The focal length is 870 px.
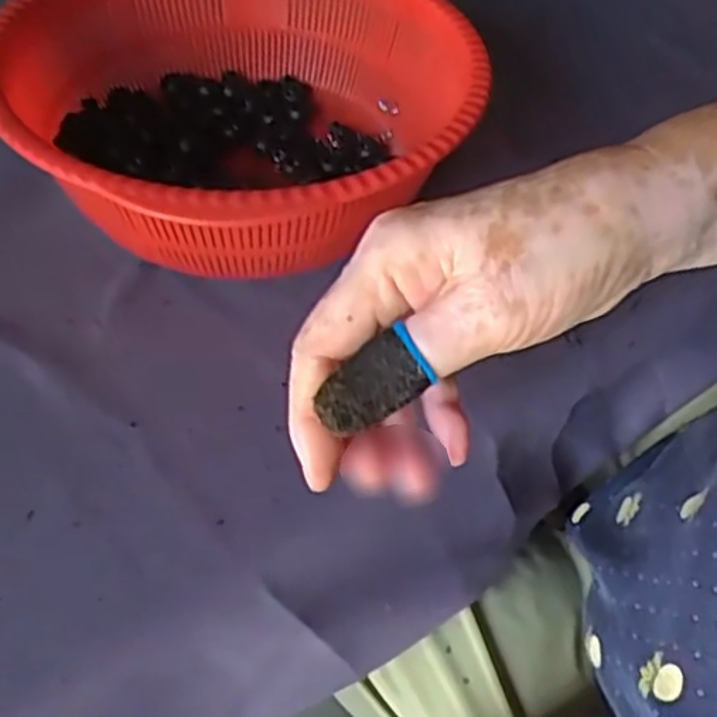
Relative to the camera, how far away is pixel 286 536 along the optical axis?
34.8 cm

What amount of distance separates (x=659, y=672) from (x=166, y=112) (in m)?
0.379

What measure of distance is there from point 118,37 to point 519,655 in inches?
15.39

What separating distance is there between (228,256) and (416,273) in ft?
0.503

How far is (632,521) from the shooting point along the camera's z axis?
0.409 meters

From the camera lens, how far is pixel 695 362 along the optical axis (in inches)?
20.56

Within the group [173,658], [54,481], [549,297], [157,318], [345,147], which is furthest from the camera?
[345,147]

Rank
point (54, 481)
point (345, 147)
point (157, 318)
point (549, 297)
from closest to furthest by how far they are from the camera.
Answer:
point (549, 297)
point (54, 481)
point (157, 318)
point (345, 147)

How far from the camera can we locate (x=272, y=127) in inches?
19.59

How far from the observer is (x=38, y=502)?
356 mm

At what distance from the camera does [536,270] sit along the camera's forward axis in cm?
24.6

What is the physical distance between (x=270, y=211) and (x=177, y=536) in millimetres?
132

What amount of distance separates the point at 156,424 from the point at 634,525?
0.223m

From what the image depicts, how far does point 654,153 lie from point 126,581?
0.240 m

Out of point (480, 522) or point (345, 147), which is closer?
point (480, 522)

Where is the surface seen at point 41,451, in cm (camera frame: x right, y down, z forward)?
(-13.3, 3.9, 37.3)

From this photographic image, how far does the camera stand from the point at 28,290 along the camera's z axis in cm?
41.8

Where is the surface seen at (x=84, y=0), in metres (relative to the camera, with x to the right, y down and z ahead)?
(-0.144, -0.188, 0.460)

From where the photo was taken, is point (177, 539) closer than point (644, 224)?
No

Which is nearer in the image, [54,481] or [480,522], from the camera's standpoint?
[54,481]

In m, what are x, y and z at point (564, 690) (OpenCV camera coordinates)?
(0.098, 0.158, 0.414)

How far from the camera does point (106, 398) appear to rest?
389 millimetres

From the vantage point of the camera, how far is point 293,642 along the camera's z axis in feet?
1.179
